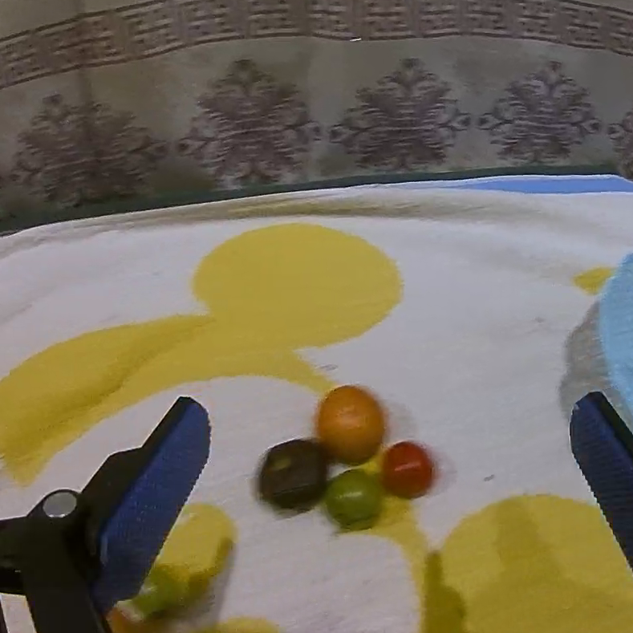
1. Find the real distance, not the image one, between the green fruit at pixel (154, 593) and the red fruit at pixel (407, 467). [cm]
Close to 13.7 cm.
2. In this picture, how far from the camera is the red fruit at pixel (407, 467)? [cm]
22.7 cm or so.
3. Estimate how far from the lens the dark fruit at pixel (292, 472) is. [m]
Maybe 0.219 m.
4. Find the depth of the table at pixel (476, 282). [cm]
Approximately 35.8 cm.
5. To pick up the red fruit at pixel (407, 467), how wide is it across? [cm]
I'd put it at 2.7 cm.
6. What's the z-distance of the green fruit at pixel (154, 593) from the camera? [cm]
Roughly 16.3 cm from the viewpoint.
